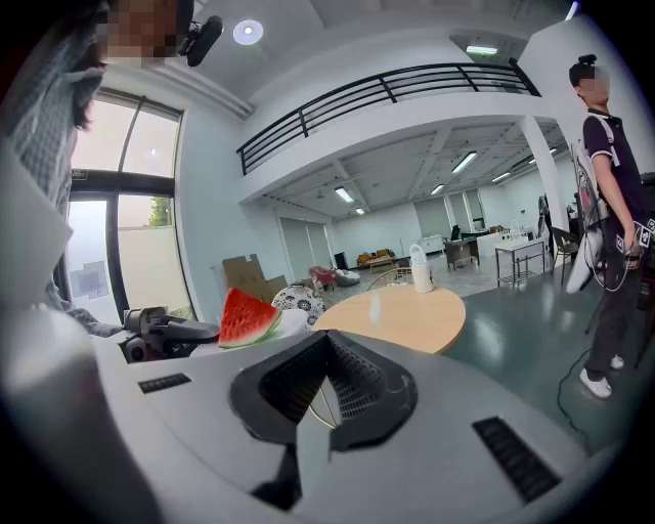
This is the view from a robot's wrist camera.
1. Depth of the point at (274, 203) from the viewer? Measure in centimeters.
about 365 centimeters
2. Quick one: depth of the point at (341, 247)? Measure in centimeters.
about 582 centimeters
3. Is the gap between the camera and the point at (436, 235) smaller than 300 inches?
yes
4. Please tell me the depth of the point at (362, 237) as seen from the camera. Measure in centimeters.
about 570 centimeters
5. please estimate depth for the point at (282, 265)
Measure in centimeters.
about 357 centimeters
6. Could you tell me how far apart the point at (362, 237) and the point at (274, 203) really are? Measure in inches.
about 134 inches
